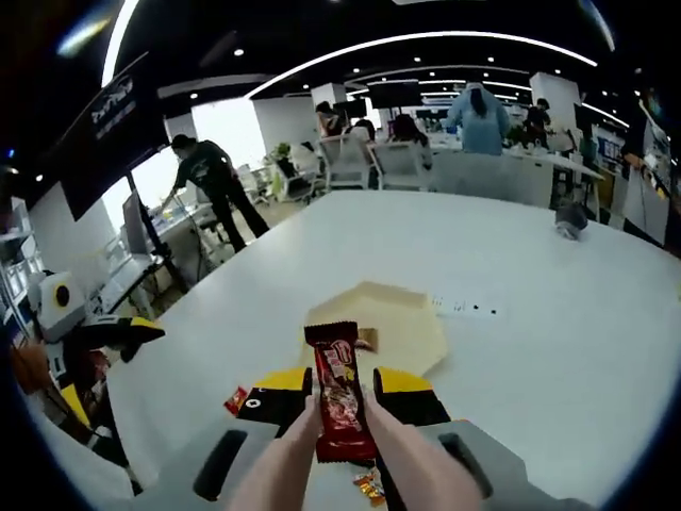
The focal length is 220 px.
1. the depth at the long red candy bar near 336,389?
about 8.8 centimeters
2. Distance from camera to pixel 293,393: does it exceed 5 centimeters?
yes
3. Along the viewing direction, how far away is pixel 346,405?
about 8.2 centimeters
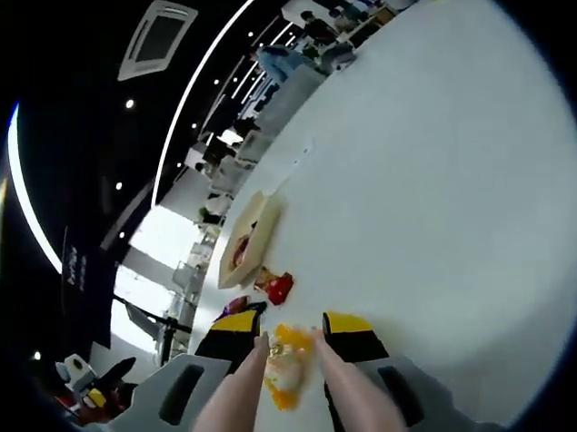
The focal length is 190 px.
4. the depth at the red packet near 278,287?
about 19.3 centimeters
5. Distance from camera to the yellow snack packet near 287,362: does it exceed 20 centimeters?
no
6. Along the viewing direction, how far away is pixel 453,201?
about 8.4 centimeters
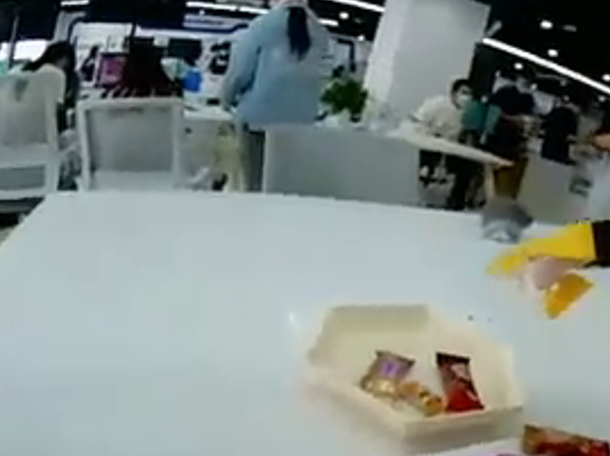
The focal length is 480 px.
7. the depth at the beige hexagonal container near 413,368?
about 45.1 centimeters
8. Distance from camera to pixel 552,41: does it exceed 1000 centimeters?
no
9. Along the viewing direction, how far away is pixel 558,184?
about 468.4 centimeters
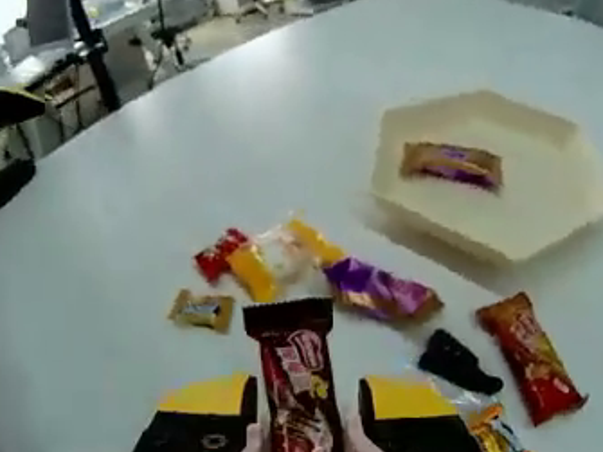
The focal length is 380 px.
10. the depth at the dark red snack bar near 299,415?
about 9.3 centimeters
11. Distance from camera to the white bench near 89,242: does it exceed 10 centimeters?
yes
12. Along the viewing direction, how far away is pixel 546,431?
about 15.7 centimeters
